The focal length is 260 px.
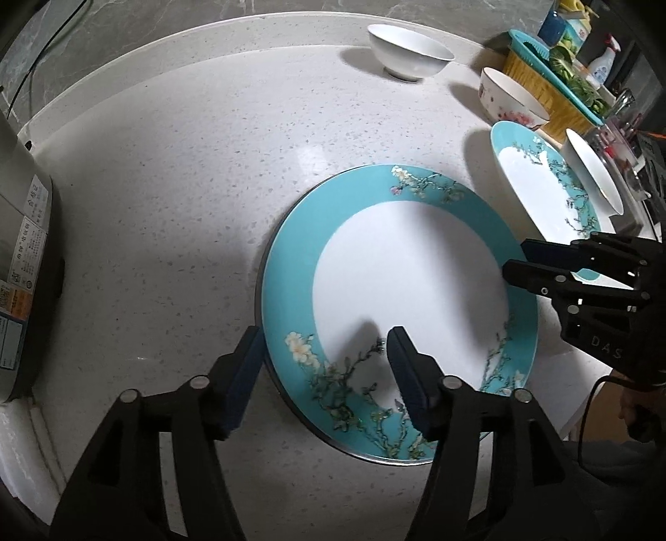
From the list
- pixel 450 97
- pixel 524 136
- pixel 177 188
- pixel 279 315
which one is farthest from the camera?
pixel 450 97

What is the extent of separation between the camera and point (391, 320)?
0.513ft

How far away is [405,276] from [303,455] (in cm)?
14.1

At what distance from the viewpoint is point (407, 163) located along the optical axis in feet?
0.758

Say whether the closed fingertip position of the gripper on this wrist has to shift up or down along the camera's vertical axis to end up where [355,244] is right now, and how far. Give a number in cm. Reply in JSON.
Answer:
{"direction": "up", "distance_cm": 5.1}

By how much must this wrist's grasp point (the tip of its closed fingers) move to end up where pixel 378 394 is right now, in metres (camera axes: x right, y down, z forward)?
(0.031, 0.038, 0.003)

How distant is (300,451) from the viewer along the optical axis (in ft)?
0.456

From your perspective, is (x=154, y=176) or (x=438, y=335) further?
(x=154, y=176)

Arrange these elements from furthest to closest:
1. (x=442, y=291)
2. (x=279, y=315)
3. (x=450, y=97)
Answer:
(x=450, y=97) > (x=442, y=291) > (x=279, y=315)

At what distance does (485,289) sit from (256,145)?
0.242 metres

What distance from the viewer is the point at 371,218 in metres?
0.180

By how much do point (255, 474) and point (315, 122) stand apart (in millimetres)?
321

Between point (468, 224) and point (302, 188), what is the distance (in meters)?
0.144

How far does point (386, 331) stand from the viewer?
6.01 inches

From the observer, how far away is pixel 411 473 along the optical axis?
0.135 metres

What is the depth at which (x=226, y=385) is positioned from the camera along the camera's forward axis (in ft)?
0.243

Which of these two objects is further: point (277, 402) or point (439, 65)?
point (439, 65)

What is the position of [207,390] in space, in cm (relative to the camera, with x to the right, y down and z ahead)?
(-3.8, 3.9, 7.0)

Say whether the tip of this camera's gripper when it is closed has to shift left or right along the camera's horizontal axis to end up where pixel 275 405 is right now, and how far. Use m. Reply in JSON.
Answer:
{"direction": "left", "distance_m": 0.032}

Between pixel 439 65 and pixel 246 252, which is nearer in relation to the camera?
pixel 246 252

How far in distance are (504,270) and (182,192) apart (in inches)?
11.25

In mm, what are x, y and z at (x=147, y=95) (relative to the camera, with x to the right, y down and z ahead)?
(-280, -271, 260)

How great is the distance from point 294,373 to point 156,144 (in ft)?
0.925

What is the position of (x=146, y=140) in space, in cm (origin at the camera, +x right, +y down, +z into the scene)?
(-21.6, -15.4, 22.5)

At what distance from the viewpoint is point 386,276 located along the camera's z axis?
16.7cm

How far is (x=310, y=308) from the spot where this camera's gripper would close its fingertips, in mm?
24

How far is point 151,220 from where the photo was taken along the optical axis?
0.193 meters
